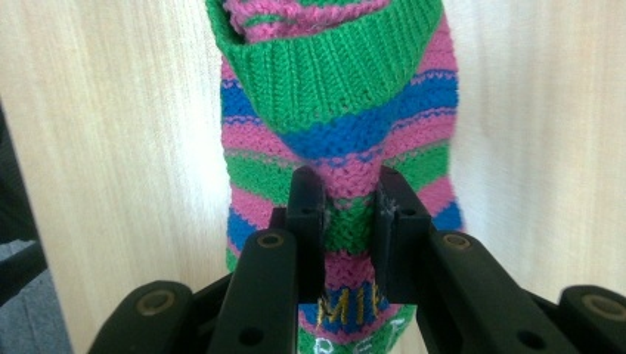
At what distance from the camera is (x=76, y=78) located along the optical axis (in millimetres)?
166

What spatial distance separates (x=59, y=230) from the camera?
7.34 inches

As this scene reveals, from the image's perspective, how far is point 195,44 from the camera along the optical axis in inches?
6.27

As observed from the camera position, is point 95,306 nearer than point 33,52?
No

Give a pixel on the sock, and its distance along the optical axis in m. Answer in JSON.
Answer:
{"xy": [340, 133], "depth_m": 0.084}

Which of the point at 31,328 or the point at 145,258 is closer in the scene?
the point at 145,258

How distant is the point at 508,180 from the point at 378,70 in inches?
4.69

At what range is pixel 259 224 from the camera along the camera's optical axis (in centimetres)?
12.1

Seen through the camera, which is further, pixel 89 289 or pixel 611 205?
pixel 89 289

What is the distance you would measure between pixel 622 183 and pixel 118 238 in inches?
10.83

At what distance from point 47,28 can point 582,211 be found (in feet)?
0.96

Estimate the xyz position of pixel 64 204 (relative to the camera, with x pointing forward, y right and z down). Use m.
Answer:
(0.182, -0.142, 0.016)

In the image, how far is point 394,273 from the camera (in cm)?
7.9

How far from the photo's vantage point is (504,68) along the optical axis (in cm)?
15.5

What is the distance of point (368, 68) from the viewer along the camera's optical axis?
8.5 cm

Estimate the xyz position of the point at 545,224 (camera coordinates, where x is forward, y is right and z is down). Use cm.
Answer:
(17.2, 12.6, 2.6)

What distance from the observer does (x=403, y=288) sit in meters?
0.08

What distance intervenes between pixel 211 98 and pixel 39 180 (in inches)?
4.42
